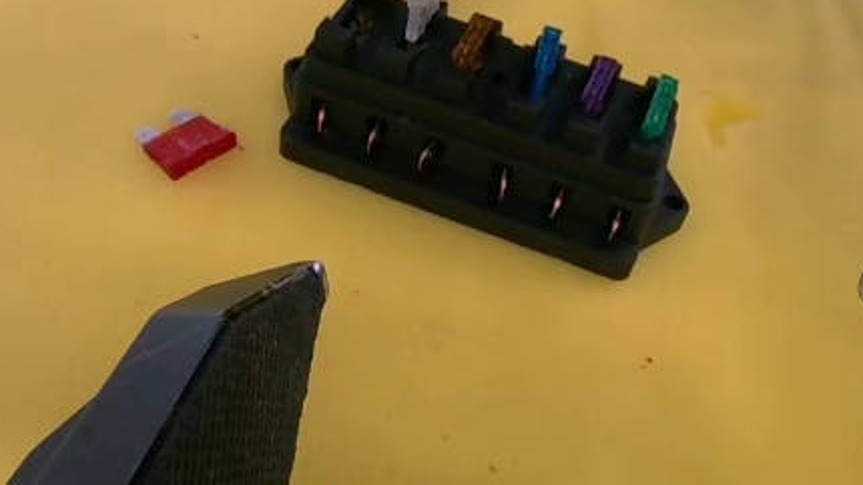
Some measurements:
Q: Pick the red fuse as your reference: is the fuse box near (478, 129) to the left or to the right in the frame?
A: right
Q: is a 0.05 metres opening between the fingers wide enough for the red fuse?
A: Yes.
